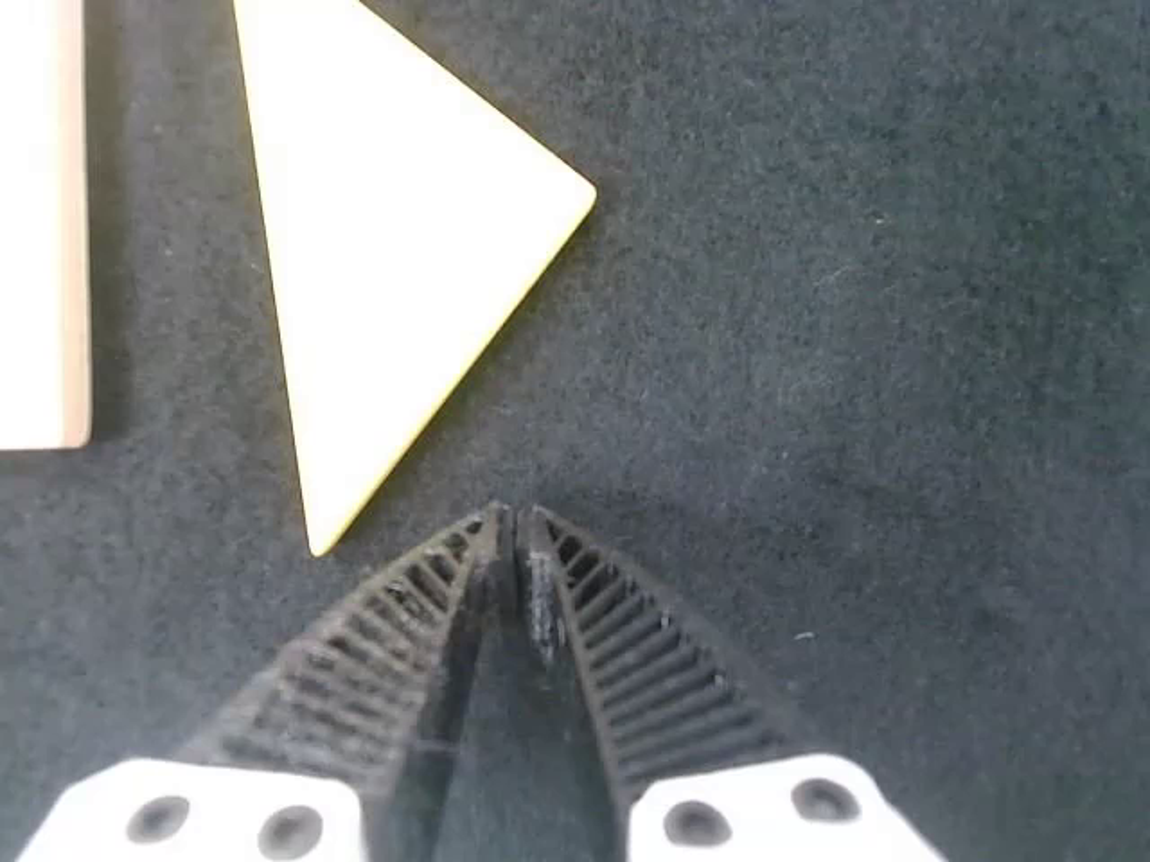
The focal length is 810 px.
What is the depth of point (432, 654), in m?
0.100
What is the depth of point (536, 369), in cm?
15.3
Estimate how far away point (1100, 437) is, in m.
0.158
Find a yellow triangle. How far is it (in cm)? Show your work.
Location: (378, 234)
Opposite edges: (272, 278), (568, 237)
Apparent span = sqrt((568 - 272)^2 + (278 - 237)^2) = 299 px
Physical span: about 5.4 cm
Depth = focal length * physical span / apparent span = 810 * 5.4 / 299 = 14.6 cm
